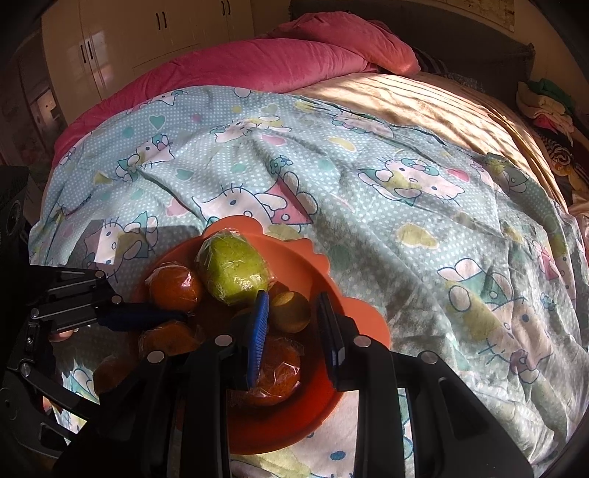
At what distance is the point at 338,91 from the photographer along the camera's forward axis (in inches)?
17.09

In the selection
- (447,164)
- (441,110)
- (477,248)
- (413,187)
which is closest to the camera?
(477,248)

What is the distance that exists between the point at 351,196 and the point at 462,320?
0.14 meters

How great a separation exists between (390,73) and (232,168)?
0.88 m

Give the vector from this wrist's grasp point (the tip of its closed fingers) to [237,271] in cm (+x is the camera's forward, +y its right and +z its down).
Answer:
(0.2, -3.3, -1.9)

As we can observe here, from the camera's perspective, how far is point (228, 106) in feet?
1.09

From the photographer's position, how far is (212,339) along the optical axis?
0.08 metres

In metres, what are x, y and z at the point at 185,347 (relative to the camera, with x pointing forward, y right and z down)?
(0.101, -0.057, 0.056)

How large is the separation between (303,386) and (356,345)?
56 millimetres

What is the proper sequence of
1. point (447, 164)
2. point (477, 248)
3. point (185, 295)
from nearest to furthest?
point (185, 295) < point (477, 248) < point (447, 164)

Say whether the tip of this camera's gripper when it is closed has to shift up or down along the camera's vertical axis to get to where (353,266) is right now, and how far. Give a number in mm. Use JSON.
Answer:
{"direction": "up", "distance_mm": 20}

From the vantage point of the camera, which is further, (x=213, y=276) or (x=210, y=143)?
(x=210, y=143)

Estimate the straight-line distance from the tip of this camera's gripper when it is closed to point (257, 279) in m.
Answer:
0.03

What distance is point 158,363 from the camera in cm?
6.1

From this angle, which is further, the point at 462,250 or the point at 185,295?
the point at 462,250

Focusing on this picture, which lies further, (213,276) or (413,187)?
(413,187)

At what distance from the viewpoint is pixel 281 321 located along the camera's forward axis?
118 mm

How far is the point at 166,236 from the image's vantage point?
7.33 inches

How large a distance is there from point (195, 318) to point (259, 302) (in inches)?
2.41

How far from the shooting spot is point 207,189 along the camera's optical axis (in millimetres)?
215

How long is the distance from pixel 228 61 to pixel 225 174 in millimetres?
367

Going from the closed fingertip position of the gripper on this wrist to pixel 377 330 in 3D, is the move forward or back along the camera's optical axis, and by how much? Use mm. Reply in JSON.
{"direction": "back", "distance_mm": 19}

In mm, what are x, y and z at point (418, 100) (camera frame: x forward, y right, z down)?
(420, 322, -359)

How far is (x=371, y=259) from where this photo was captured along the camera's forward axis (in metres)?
0.14

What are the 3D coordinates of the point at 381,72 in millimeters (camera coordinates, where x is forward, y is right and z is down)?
(667, 366, -693)

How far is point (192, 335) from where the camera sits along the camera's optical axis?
0.369 ft

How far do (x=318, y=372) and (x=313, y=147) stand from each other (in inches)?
9.02
